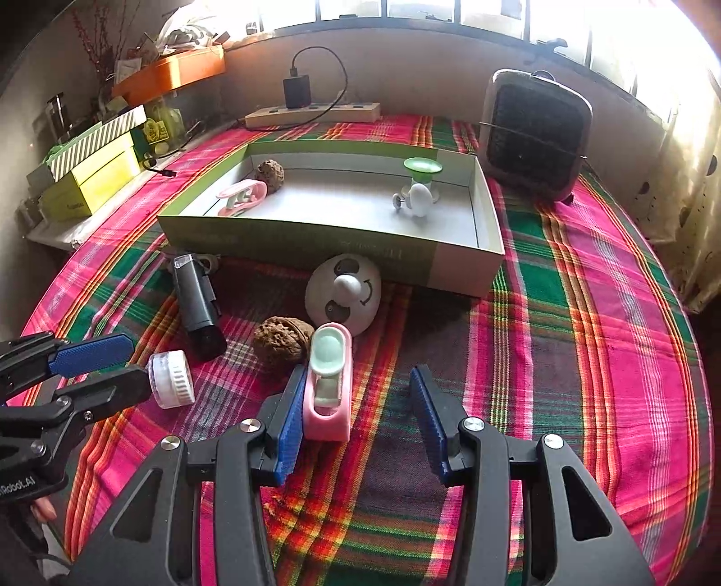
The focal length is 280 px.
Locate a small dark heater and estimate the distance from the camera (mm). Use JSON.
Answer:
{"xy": [536, 135], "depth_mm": 195}

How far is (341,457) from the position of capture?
0.106 meters

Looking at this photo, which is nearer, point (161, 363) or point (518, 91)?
point (161, 363)

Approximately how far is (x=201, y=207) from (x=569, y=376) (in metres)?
0.311

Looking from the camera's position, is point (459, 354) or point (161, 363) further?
point (459, 354)

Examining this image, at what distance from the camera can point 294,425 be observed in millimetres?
85

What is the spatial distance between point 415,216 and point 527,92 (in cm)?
18.4

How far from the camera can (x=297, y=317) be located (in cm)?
15.3

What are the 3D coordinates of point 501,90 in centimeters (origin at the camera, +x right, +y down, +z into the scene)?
(14.2, -21.0, 18.7)

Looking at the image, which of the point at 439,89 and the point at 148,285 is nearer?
the point at 148,285

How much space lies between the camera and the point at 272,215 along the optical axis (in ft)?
0.705

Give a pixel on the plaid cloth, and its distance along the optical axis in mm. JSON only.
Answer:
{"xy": [586, 316], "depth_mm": 146}

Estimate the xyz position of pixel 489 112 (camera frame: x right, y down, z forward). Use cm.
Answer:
(13.5, -19.7, 21.4)

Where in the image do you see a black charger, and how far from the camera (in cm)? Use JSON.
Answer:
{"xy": [298, 90], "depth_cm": 39.5}

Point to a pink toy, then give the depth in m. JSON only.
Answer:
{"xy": [327, 388], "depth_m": 0.105}

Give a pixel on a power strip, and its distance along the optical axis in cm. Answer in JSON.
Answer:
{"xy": [312, 112], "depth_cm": 40.3}

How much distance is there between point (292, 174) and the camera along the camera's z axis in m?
0.264

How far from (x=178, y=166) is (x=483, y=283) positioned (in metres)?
0.458

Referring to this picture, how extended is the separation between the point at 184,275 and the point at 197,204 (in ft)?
0.362

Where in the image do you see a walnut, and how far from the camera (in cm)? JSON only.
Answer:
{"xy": [280, 345], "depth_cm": 11.7}

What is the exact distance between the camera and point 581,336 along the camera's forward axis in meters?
0.137

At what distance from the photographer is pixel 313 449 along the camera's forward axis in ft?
0.354

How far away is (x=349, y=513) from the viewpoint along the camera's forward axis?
9.0 cm
